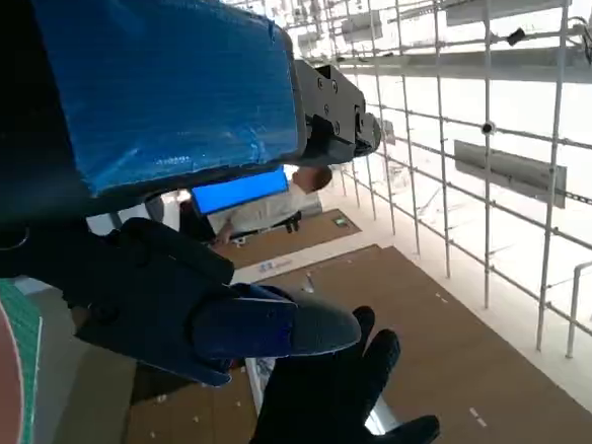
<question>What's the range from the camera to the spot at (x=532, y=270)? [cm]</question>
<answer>290.6 cm, roughly.</answer>
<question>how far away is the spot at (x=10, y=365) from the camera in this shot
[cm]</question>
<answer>Depth: 29.1 cm.</answer>
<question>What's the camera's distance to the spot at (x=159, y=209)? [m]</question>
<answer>Around 1.345 m.</answer>
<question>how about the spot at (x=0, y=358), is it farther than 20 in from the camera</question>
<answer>No.</answer>
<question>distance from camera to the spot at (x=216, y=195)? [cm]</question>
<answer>Estimated at 142.8 cm.</answer>
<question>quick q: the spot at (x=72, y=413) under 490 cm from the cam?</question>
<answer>Yes.</answer>
